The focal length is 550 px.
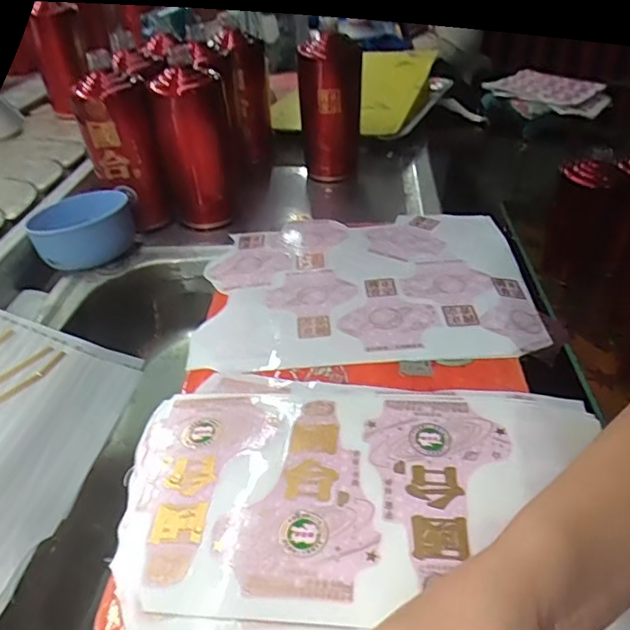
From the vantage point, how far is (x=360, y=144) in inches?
26.29

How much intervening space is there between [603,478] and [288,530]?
6.87 inches

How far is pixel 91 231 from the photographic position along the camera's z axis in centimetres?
55.0

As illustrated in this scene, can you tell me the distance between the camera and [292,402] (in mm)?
411

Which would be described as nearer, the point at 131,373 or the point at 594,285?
the point at 131,373

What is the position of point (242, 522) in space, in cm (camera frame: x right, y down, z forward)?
(-4.4, 12.6, 33.1)

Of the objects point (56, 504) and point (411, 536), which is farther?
point (56, 504)

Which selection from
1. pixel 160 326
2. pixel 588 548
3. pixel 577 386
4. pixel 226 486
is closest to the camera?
pixel 588 548

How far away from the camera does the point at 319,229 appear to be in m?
0.604

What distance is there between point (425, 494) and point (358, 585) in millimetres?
71

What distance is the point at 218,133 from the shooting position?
591 millimetres

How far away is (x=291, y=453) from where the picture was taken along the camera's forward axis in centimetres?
36.9

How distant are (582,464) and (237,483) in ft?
0.669

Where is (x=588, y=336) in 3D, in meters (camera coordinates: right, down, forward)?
(0.359, 0.029, 0.717)

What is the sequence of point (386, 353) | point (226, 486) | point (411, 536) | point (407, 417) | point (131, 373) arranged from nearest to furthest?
point (411, 536) → point (226, 486) → point (407, 417) → point (386, 353) → point (131, 373)

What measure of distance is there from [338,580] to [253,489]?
0.078 meters

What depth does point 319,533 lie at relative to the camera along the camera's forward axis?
32.4cm

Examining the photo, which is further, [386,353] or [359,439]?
[386,353]

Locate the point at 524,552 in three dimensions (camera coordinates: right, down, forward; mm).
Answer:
(85, 97, 222)

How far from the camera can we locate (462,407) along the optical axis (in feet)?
1.307

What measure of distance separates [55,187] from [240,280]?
300 mm

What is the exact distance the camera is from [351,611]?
0.289 meters

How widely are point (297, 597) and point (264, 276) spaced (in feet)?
1.036
